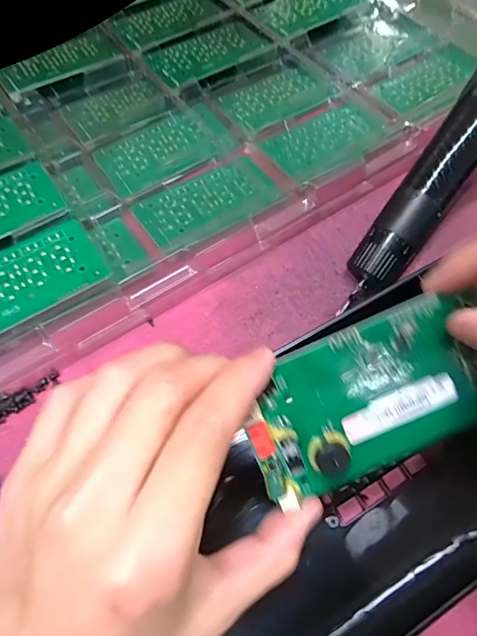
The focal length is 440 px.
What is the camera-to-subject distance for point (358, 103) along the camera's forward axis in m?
0.371

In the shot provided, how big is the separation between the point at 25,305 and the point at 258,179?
19.0cm

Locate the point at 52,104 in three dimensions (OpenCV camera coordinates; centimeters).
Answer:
(-16.3, -18.8, 38.5)

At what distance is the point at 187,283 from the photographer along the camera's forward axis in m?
0.304

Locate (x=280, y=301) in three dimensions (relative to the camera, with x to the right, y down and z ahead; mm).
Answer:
(29, -12, 302)

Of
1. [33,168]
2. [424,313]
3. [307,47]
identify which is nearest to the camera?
[424,313]

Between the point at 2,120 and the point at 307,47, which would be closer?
the point at 2,120

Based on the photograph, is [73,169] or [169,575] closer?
[169,575]

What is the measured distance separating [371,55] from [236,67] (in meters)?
0.126

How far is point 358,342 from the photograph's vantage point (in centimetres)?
17.5

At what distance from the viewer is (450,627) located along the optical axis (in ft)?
0.709

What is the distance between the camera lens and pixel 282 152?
35.4 cm

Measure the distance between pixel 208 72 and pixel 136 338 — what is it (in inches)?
9.74

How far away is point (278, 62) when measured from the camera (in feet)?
1.312

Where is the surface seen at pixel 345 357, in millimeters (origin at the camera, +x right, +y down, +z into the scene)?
(43, 16, 176)

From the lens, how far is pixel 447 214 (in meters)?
0.336

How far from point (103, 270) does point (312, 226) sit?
0.512 feet

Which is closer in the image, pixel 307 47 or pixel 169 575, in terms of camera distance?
pixel 169 575

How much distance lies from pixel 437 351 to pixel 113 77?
378 mm

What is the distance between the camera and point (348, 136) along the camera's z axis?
36.0cm

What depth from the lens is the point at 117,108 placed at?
38.5cm

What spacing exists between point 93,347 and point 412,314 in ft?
0.656

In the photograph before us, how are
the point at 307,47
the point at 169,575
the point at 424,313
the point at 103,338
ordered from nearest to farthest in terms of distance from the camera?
the point at 169,575, the point at 424,313, the point at 103,338, the point at 307,47
